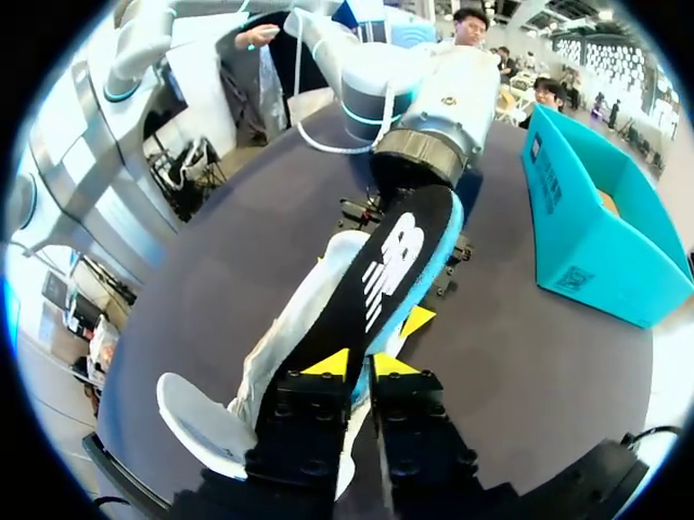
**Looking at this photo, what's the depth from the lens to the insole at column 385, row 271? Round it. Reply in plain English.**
From the viewpoint of this photo, the insole at column 385, row 271 is 12 centimetres away.

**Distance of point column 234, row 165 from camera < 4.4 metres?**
Yep

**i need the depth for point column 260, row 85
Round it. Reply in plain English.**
Point column 260, row 85 sits 172 centimetres from the camera.

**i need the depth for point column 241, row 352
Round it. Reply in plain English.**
In camera coordinates, point column 241, row 352 has a depth of 23 centimetres.

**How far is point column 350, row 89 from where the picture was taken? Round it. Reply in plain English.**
The distance between the lens and point column 350, row 89 is 23 centimetres.

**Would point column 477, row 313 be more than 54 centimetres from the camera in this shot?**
Nope

